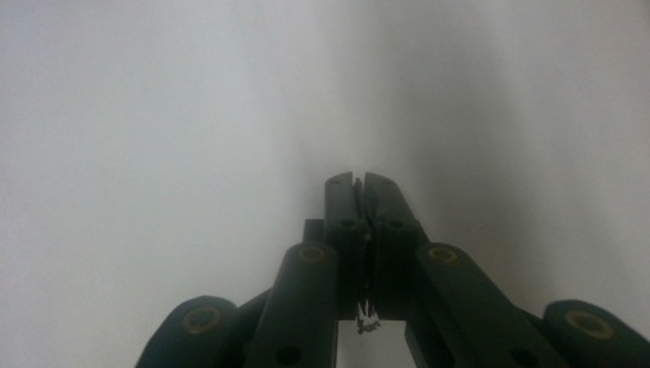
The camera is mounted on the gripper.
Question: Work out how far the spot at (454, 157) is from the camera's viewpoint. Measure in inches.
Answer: 4.7 in

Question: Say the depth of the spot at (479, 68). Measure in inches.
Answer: 4.7 in

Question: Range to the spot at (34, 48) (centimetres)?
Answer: 11.5 cm

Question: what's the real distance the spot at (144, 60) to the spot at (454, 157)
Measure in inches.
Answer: 4.5 in

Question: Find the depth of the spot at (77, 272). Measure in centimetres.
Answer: 11.4 cm

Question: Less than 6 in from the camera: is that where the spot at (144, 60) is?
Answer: yes

